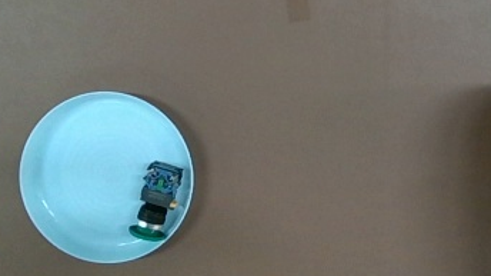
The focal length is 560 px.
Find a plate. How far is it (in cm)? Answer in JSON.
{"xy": [90, 150], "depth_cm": 60.1}
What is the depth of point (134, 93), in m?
0.60
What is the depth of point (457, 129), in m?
0.61
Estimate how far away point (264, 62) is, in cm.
60.0
